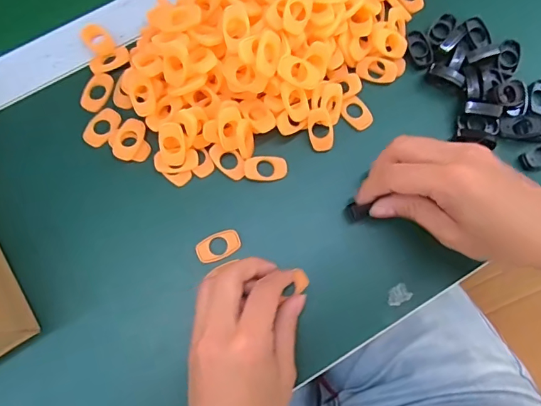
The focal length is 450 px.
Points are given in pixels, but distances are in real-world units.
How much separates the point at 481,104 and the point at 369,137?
8.9cm

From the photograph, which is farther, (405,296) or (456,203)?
(405,296)

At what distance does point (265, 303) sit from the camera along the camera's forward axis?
28.2 cm

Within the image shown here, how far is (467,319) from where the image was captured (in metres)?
0.480

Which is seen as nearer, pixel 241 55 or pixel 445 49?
pixel 241 55

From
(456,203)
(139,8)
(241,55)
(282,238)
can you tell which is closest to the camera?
(456,203)

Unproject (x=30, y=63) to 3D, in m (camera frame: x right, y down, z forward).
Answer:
(-0.194, -0.113, 0.365)

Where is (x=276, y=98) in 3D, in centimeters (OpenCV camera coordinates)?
(0.4, -7.8, 34.0)

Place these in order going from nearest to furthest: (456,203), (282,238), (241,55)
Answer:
(456,203), (241,55), (282,238)

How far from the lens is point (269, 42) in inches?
12.56

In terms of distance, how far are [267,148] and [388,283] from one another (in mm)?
137

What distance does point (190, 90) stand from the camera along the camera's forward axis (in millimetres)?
330

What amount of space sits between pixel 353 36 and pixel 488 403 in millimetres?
345

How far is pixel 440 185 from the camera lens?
277mm

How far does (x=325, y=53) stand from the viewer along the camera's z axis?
33.3cm

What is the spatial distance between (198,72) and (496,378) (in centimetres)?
39.1

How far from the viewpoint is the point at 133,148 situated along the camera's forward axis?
349mm

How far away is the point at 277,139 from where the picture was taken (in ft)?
1.161

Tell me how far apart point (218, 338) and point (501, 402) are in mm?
307

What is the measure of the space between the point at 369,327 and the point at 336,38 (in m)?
0.219

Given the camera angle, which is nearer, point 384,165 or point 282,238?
point 384,165

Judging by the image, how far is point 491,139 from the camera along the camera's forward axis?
34.6 centimetres

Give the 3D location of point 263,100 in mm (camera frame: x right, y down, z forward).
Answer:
(-5, -78, 344)
